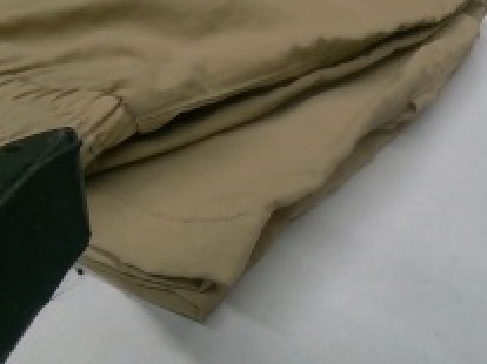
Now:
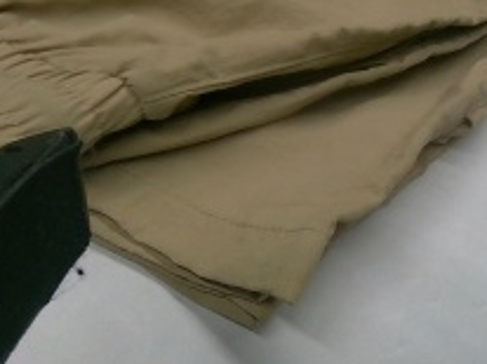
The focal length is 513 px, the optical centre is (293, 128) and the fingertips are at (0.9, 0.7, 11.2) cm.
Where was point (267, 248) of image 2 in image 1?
[207, 237]
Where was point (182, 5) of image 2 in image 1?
[152, 16]
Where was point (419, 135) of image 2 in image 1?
[360, 119]
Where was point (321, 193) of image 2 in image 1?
[261, 182]
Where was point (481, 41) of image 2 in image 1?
[437, 31]
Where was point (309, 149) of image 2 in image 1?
[256, 143]
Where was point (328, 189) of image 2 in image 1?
[267, 177]
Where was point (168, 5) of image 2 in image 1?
[139, 18]
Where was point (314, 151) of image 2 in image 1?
[261, 145]
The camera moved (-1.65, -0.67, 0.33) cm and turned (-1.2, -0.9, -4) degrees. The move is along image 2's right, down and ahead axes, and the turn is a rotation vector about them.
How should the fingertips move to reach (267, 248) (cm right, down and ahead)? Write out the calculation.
Match in image 1: (207, 237)
Lens distortion: small
With the camera's turn undone = (207, 237) rotated by (1.2, 0.9, 4) degrees = (209, 220)
Disparity in x = 209 − 267 = -58 px
Pixels from centre = 209 − 293 = -84 px
Depth = (focal length × move right − pixels from centre × move ahead) / disparity = (513 × (-1.65) − (-84) × 0.33) / (-58) = (-846.45 − (-27.72)) / (-58) = -818.73 / (-58) = 14.1 cm
Right of the camera = (x − centre x) × depth / focal length = (267 − 293) × 14.1 / 513 = -0.7 cm
Down from the camera = (y − centre y) × depth / focal length = (248 − 128) × 14.1 / 513 = 3.3 cm
Offset = (right, down, depth) − fingertips = (-0.7, 3.3, 14.1) − (0.9, 0.7, 11.2) = (-1.6, 2.6, 2.9) cm
Would the fingertips close on that exact spot? no
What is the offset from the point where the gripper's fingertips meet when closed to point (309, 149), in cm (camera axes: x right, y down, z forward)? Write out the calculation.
Match in image 1: (256, 143)
Lens distortion: small
With the camera's turn undone = (256, 143) rotated by (1.2, 0.9, 4) degrees = (264, 130)
Disparity in x = 264 − 309 = -45 px
Pixels from centre = 264 − 293 = -29 px
Depth = (focal length × move right − pixels from centre × move ahead) / disparity = (513 × (-1.65) − (-29) × 0.33) / (-45) = (-846.45 − (-9.57)) / (-45) = -836.88 / (-45) = 18.6 cm
Right of the camera = (x − centre x) × depth / focal length = (309 − 293) × 18.6 / 513 = 0.6 cm
Down from the camera = (y − centre y) × depth / focal length = (149 − 128) × 18.6 / 513 = 0.8 cm
Offset = (right, down, depth) − fingertips = (0.6, 0.8, 18.6) − (0.9, 0.7, 11.2) = (-0.3, 0.1, 7.4) cm
Would the fingertips close on that exact spot? no
